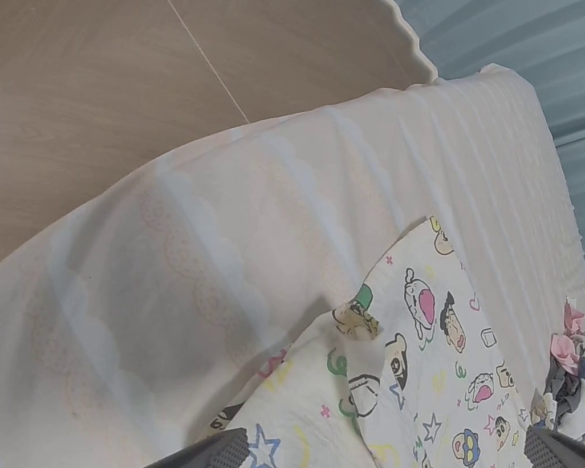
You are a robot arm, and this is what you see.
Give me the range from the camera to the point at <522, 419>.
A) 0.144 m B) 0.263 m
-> B
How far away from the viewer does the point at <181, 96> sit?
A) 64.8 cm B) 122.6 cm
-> A
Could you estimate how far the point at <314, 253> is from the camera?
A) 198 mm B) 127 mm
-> A
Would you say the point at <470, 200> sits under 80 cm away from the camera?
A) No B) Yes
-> B
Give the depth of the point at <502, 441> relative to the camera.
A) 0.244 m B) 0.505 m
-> A
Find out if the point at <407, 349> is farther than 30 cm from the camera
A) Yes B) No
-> B
